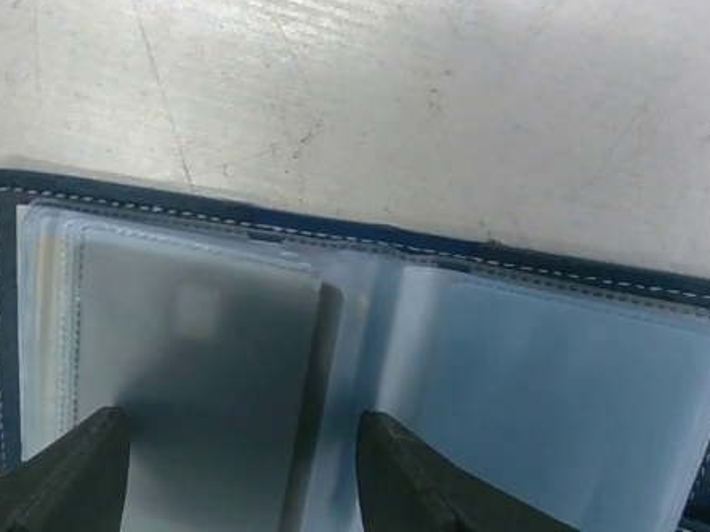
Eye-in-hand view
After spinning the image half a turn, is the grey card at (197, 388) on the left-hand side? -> no
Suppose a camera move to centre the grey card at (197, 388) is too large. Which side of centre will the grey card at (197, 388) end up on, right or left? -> right
